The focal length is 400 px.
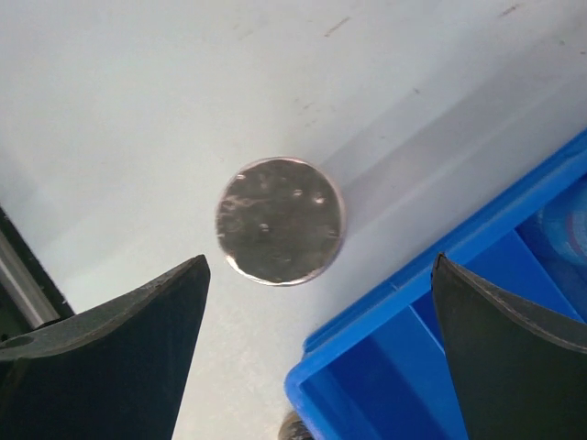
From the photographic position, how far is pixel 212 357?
0.325m

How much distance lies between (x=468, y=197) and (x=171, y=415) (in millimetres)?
269

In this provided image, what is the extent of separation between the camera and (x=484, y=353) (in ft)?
0.322

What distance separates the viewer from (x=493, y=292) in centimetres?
10.1

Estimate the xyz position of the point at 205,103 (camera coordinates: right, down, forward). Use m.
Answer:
(-0.071, -0.096, 0.330)

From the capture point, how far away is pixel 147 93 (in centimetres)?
33.6

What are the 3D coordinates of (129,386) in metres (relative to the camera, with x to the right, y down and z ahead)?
(-0.036, 0.037, 0.090)

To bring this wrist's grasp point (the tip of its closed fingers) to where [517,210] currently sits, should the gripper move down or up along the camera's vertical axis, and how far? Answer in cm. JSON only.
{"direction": "up", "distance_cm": 2.3}

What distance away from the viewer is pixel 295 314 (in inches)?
12.55

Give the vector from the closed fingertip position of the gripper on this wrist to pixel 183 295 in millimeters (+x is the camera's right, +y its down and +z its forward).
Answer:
(-43, 6, -26)

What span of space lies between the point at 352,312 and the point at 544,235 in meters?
0.145

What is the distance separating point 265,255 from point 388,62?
22.2 centimetres

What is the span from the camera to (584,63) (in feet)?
0.981

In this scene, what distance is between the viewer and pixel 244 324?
0.323 metres

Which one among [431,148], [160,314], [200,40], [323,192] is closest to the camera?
[160,314]

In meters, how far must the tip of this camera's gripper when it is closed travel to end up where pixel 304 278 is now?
0.023

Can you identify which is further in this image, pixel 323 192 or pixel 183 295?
pixel 323 192

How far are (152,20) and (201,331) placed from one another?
0.854ft

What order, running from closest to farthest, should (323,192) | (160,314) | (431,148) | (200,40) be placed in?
1. (160,314)
2. (323,192)
3. (431,148)
4. (200,40)

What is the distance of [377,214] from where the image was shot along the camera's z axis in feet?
1.030

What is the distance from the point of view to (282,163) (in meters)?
0.172

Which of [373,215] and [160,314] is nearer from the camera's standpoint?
[160,314]

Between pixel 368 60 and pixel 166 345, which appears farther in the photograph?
pixel 368 60

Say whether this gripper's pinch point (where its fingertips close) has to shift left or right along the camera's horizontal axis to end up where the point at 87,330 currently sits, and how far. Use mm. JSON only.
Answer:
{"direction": "left", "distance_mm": 51}

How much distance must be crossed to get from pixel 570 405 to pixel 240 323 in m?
0.279

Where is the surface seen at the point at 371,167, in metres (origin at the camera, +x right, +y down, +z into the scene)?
(0.063, -0.042, 0.315)

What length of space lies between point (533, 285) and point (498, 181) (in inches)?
3.48
